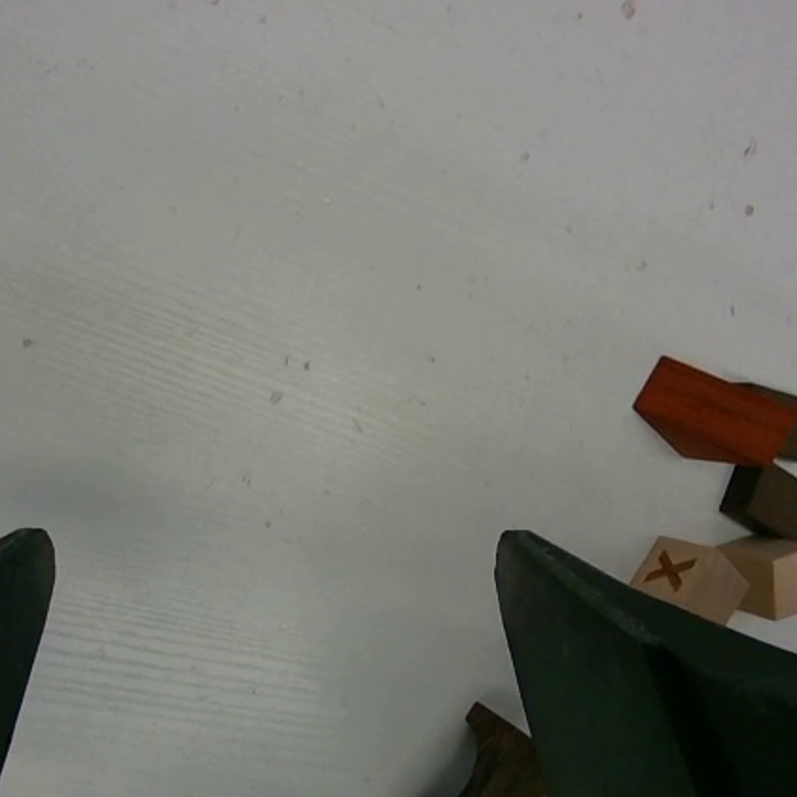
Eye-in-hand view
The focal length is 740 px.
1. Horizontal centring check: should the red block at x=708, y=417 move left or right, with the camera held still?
left
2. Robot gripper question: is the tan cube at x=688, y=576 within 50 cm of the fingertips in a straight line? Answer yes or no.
yes
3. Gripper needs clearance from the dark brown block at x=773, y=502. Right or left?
left
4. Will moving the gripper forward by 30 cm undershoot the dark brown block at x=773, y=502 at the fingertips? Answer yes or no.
no
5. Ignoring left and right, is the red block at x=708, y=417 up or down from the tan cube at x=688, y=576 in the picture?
up
